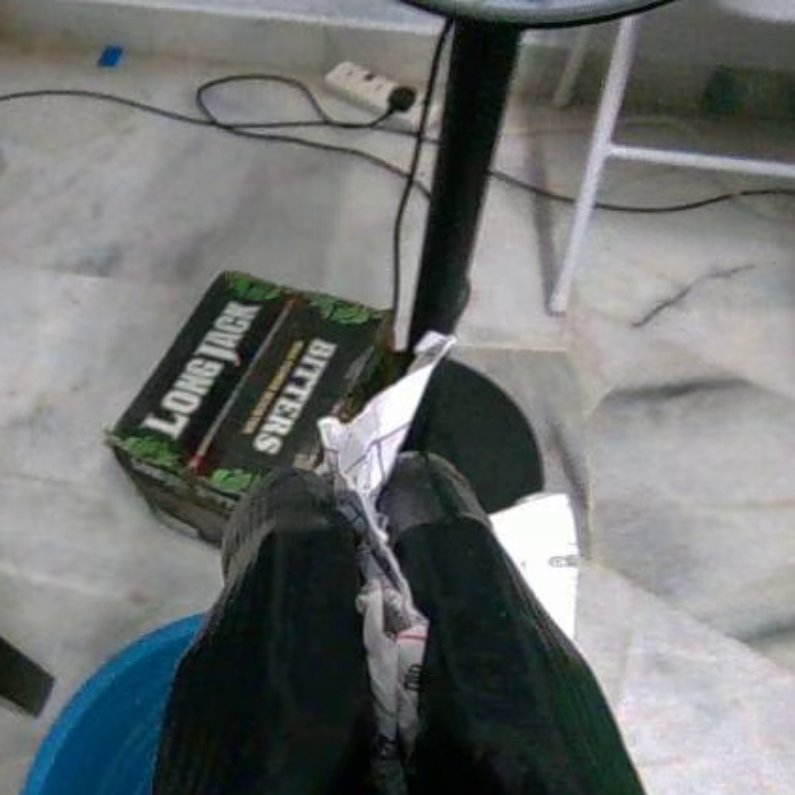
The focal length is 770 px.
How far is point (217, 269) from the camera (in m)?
0.932
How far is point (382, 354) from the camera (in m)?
0.696
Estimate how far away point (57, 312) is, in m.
0.909
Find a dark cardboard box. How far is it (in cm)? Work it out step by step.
Location: (267, 358)
Opposite edges: (171, 513), (322, 293)
Size in the image = √((322 - 171)² + (513 - 293)²) = 267 px
Real size ≈ 24.7 cm
Depth = focal length × real size / size in the image = 770 × 24.7 / 267 = 71.2 cm
